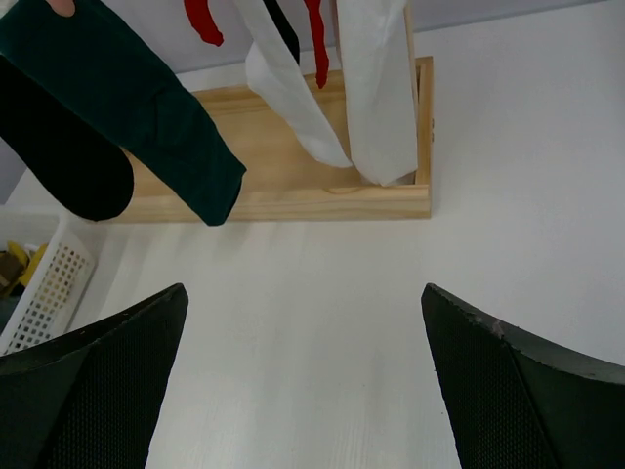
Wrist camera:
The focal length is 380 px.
Which is nearer to bumping into the bottom border of the picture: the dark teal sock at <90, 61> or the black sock at <85, 171>? Answer: the black sock
Tapping the black sock at <85, 171> on its left edge sends it which way, toward the centre or away from the centre of the image? Answer: toward the centre
If I poke the dark teal sock at <90, 61> on its right side, will it slide toward the centre of the photo? Answer: no
